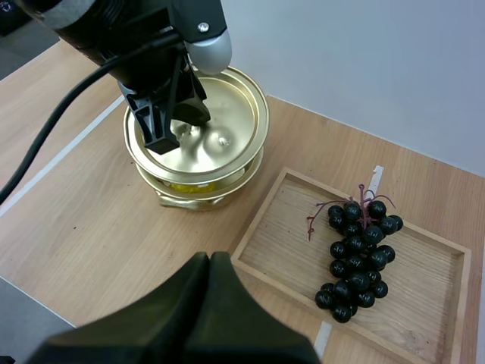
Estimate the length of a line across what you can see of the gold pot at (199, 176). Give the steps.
Real span ≈ 17.1 cm
Edges: (142, 176), (266, 105)
Span in the image = √((266 - 142)² + (176 - 105)²) = 143 px
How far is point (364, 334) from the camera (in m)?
0.312
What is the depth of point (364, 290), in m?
0.312
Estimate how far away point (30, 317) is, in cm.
101.9
